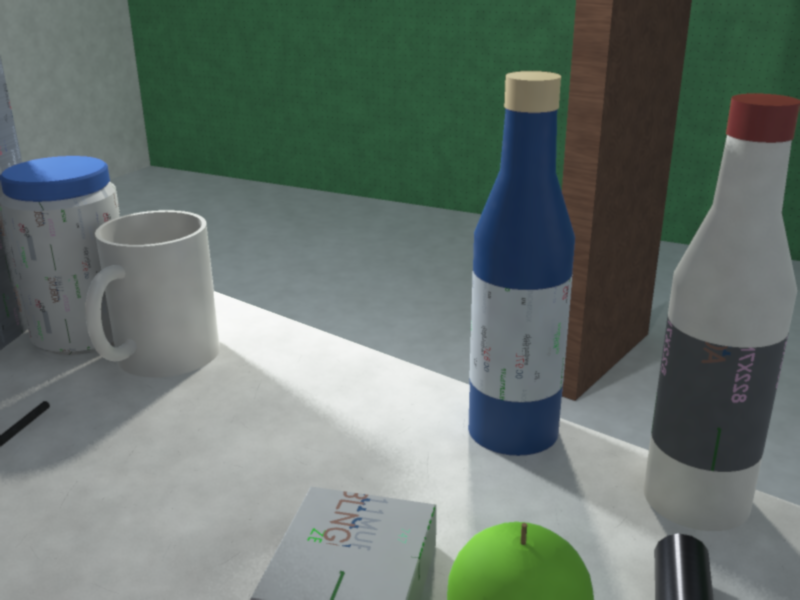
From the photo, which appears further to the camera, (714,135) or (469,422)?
(714,135)

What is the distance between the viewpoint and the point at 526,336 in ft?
1.59

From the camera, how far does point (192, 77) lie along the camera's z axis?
170.73 inches

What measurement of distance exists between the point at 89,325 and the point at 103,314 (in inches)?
3.20

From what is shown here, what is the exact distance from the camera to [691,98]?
3.25m

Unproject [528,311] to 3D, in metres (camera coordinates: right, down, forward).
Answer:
(0.075, 0.007, 0.478)

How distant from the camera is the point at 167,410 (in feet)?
1.88

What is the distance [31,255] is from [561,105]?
3.15 m

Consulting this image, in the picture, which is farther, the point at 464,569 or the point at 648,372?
the point at 648,372

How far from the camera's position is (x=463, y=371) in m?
2.50

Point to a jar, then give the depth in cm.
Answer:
(58, 244), 60.5 cm

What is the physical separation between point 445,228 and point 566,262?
3230 millimetres

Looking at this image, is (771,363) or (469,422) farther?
(469,422)

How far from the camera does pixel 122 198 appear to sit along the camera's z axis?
13.598ft

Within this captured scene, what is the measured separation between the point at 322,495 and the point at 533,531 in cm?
12.5

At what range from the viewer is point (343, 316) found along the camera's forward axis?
2866 mm

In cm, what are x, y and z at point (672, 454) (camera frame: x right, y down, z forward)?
(14.9, 8.5, 44.8)

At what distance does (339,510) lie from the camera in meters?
0.43
